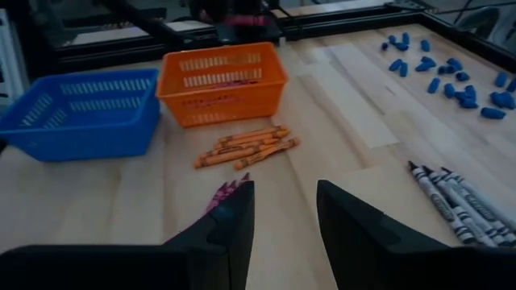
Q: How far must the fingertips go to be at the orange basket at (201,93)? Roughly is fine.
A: ~22 cm.
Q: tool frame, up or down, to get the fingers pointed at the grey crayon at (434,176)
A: Down.
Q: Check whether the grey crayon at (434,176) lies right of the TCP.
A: Yes.
